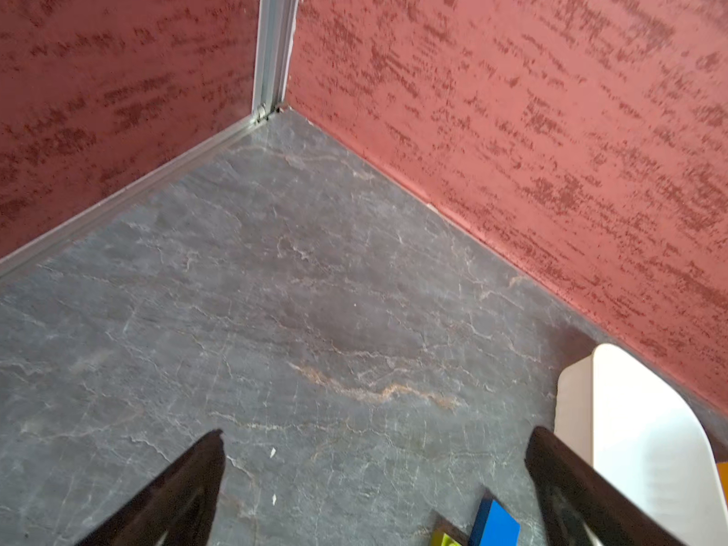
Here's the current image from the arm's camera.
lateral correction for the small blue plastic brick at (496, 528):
right
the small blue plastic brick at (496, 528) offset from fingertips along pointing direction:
8 centimetres
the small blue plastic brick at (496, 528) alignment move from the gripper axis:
11 centimetres to the right, 22 centimetres down
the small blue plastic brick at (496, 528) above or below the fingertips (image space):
below
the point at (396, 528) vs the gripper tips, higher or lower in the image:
lower
